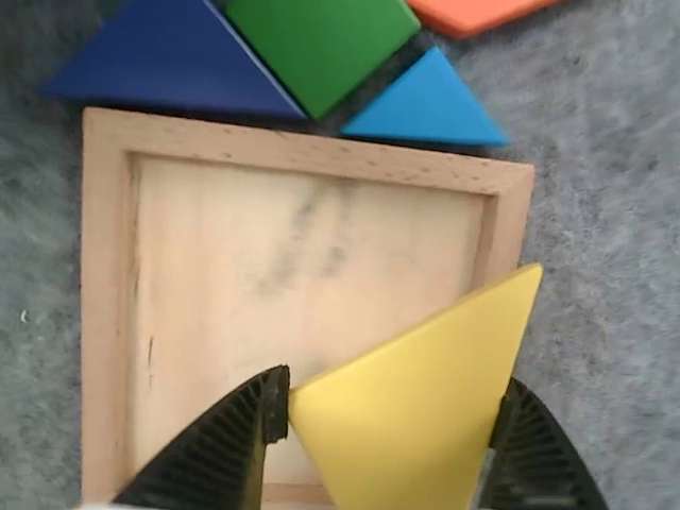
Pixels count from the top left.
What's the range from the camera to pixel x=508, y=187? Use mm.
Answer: about 140 millimeters
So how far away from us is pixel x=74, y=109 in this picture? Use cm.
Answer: about 11.9 centimeters
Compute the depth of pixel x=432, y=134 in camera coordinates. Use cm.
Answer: about 13.0 centimeters
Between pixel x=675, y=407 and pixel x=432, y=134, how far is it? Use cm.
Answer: about 16.2 centimeters
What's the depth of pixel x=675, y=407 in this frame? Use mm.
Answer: about 197 millimeters
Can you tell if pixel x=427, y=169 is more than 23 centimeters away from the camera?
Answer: nope
